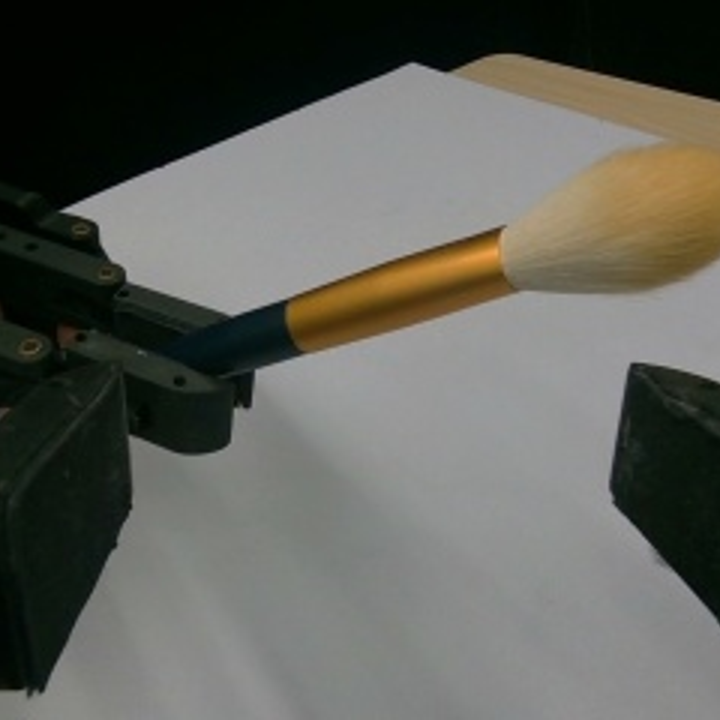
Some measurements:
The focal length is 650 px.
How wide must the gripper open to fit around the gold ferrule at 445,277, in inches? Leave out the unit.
0.4

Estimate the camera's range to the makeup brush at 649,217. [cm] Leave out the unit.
9.0

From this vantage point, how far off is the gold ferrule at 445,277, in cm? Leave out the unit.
11.4

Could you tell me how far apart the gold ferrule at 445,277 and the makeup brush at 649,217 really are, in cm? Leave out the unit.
3.4

